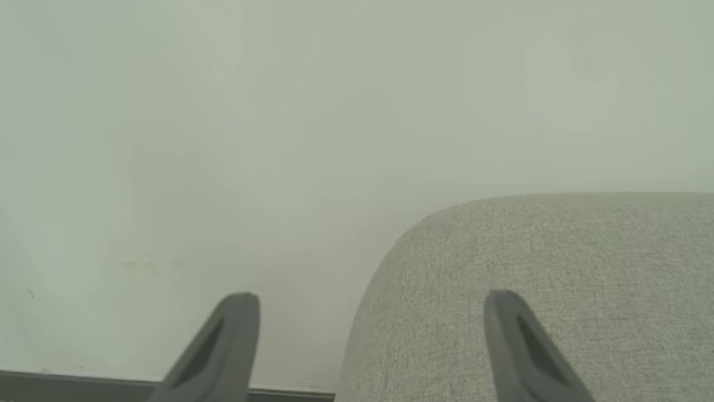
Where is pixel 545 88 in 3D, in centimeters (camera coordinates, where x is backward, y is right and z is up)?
(-41.6, 13.4, 7.9)

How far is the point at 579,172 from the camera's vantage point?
0.440m

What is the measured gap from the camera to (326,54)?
0.434 m

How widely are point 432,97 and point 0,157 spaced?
378 millimetres

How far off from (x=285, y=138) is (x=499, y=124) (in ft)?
0.545

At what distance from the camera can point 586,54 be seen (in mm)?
401

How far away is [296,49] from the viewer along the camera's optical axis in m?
0.438

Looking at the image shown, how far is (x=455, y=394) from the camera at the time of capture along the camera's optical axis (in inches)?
8.97

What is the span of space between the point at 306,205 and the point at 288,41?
0.131 meters

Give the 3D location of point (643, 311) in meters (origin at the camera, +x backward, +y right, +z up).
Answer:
(-0.246, 0.128, -0.048)

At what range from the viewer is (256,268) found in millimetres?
538

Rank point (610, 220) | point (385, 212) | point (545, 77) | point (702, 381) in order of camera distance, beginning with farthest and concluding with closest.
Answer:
point (385, 212)
point (545, 77)
point (610, 220)
point (702, 381)

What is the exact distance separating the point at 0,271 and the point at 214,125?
302mm

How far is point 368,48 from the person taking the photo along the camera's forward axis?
0.427 meters

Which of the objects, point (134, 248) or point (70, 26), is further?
point (134, 248)

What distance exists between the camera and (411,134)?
0.451m

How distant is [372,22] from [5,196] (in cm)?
37.3

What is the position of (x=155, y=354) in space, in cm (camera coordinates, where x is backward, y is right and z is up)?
(-61.8, -21.7, -16.5)

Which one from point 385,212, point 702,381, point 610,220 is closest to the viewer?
point 702,381

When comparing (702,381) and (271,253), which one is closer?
(702,381)

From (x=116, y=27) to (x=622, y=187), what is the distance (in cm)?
39.5

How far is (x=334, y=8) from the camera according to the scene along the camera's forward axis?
1.377ft
